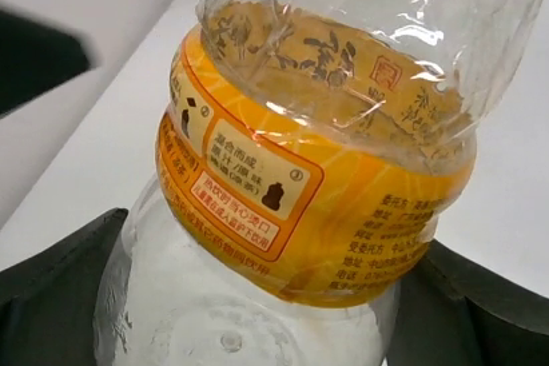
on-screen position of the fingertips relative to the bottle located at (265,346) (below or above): above
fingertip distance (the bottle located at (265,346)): 5.8 cm
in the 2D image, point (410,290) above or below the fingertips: below
